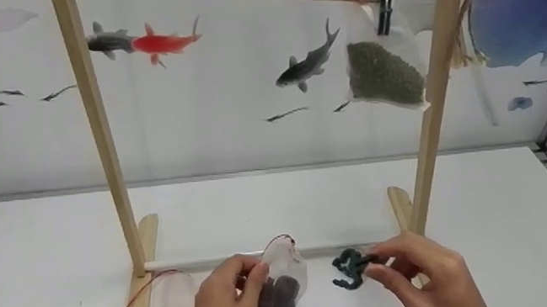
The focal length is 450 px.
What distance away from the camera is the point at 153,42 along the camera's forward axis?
2.290 ft

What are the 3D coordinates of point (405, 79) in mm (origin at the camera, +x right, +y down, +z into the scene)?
(131, -73, 454)

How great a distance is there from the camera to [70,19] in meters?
0.38

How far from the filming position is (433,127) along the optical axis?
52.9 cm

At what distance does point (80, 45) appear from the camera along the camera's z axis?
395mm

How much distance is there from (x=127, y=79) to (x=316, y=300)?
45.9 centimetres

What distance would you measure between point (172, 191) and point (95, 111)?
1.202ft

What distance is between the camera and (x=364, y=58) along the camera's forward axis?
46.4 centimetres

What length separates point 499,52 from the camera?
2.559 feet

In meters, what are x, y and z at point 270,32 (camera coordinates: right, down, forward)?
(-0.005, -0.193, 0.720)

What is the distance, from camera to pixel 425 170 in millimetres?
582

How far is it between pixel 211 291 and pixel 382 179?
453 millimetres

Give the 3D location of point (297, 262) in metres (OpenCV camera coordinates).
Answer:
(0.029, 0.133, 0.542)

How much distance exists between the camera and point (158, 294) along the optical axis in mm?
648

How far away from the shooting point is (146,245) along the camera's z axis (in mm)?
708
